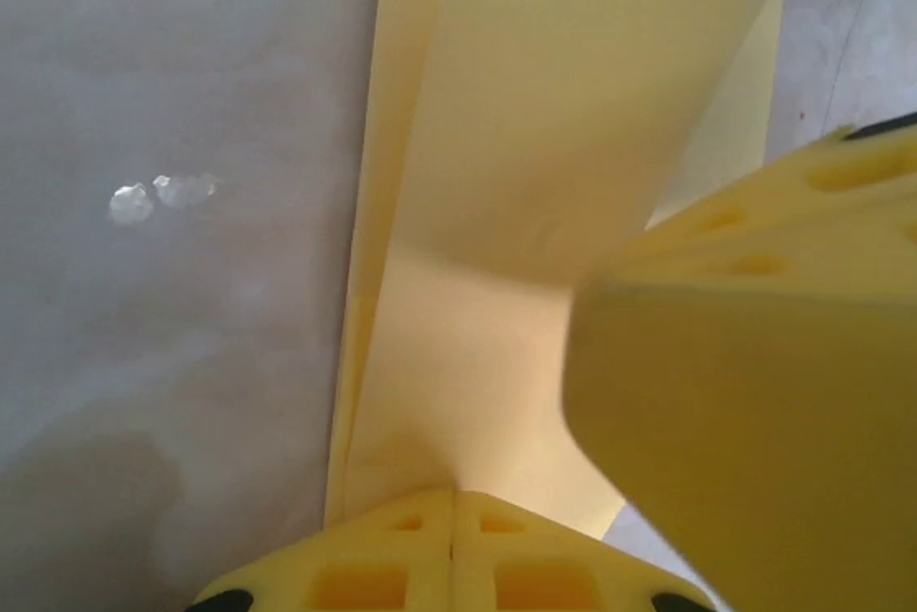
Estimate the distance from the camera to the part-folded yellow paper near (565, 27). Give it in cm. 8.6 centimetres
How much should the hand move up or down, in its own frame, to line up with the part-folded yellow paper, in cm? up by 6.5 centimetres
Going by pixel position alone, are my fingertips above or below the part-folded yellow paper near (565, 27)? below
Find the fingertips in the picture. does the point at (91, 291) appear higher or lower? higher
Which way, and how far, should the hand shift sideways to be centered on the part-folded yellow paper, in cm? right by 1.5 centimetres
